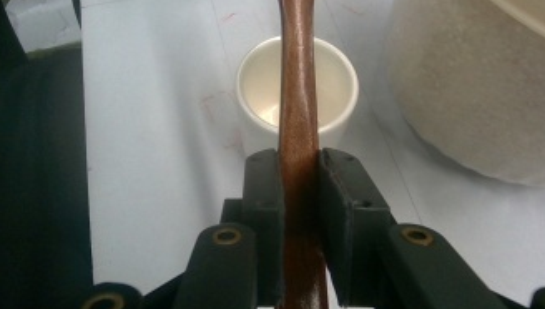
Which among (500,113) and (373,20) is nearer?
(500,113)

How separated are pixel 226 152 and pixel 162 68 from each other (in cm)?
8.7

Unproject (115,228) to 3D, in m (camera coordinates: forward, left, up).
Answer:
(0.220, 0.097, -0.046)

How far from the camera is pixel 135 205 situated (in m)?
0.226

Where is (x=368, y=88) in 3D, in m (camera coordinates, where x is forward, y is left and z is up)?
(0.267, -0.070, 0.048)

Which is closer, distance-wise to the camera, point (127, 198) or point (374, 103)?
point (127, 198)

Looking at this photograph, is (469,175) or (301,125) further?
(469,175)

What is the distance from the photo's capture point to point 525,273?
0.212m

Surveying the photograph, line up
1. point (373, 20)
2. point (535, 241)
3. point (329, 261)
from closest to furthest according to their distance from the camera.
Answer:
point (329, 261) → point (535, 241) → point (373, 20)

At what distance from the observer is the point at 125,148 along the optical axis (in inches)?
9.55

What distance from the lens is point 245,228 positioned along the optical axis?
2.90 inches

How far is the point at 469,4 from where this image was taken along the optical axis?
0.490 feet

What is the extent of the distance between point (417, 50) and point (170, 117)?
0.164 meters

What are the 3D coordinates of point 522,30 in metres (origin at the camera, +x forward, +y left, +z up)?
(0.135, -0.093, 0.046)

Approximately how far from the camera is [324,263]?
9.4 centimetres

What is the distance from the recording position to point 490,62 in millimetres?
155

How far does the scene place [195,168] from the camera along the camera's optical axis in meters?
0.237

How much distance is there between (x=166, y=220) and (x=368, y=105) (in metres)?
0.158

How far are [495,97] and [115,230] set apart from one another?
21.7cm

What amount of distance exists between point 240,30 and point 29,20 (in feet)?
3.466

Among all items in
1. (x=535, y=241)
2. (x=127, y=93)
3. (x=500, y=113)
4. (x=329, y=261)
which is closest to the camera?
(x=329, y=261)

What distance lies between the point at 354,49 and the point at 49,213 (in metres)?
0.283

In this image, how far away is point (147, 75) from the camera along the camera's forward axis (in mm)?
268
